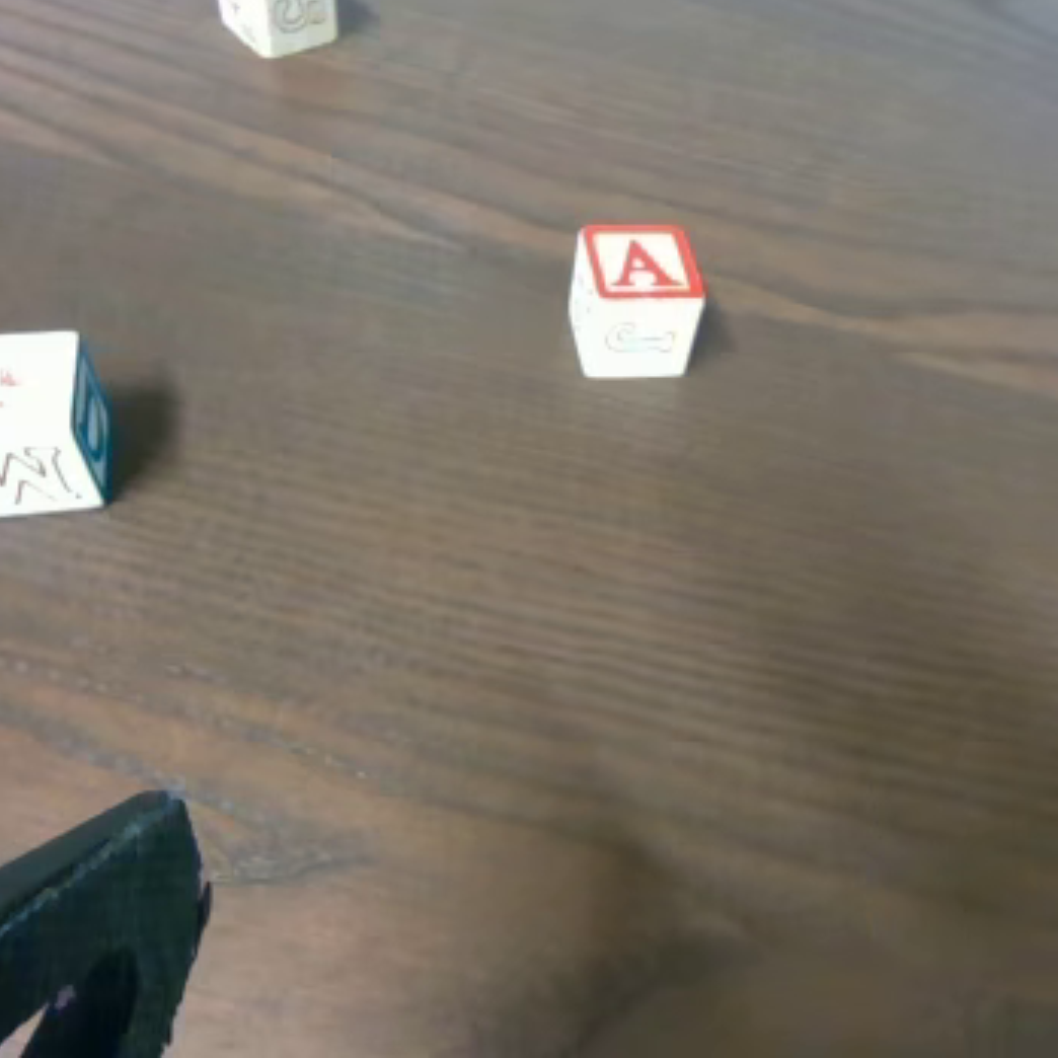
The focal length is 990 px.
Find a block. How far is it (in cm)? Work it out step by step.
Location: (7, 433)
Edges: (4, 337), (13, 516)
Span in pixels = sqrt((13 - 4)**2 + (516 - 337)**2) = 179 px
True span ~ 3.9 cm
Depth = focal length * true span / span in pixels = 990 * 3.9 / 179 = 21.6 cm
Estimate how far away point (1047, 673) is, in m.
0.248
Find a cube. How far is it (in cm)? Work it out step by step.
Location: (278, 28)
Edges: (220, 10), (335, 10)
Span in pixels = 335 - 220 = 115 px
True span ~ 3.9 cm
Depth = focal length * true span / span in pixels = 990 * 3.9 / 115 = 33.6 cm
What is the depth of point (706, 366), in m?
0.288
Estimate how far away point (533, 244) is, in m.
0.306
